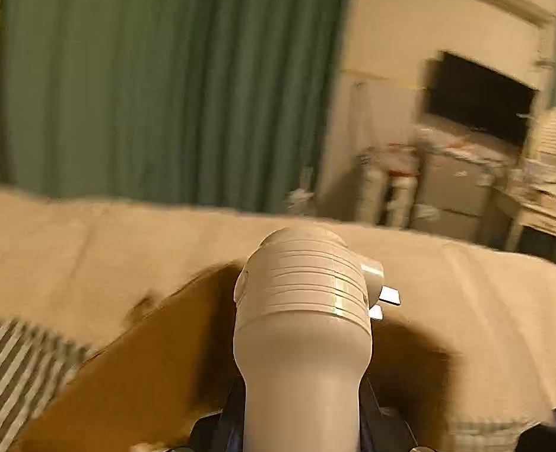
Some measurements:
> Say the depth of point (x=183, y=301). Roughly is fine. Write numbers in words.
twenty-eight centimetres
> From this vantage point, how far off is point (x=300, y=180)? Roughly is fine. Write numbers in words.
two hundred twenty-nine centimetres
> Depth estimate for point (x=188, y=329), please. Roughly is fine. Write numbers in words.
twenty-eight centimetres
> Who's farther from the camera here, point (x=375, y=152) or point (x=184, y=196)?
point (x=184, y=196)
